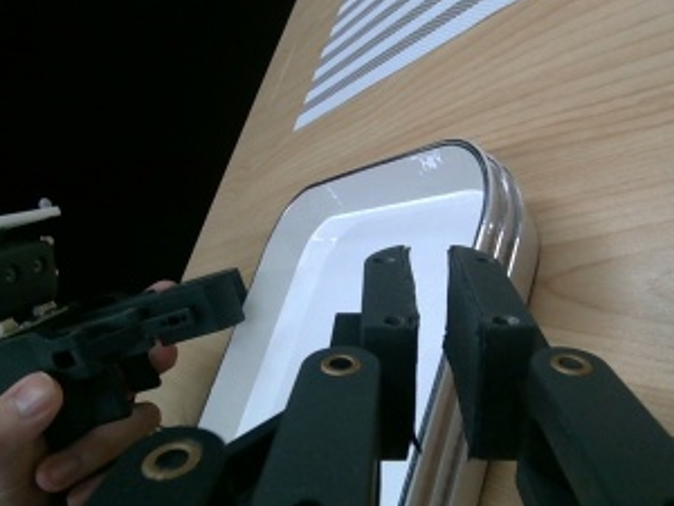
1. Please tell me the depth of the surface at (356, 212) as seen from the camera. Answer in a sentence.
The picture puts the surface at (356, 212) at a depth of 22.8 centimeters.
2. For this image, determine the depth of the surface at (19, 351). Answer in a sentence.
The surface at (19, 351) is at a depth of 21.9 centimeters.
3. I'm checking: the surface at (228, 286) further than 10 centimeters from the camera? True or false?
True.
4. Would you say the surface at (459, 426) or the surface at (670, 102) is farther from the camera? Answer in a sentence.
Ranking the surface at (459, 426) and the surface at (670, 102) by depth, the farther comes out as the surface at (670, 102).
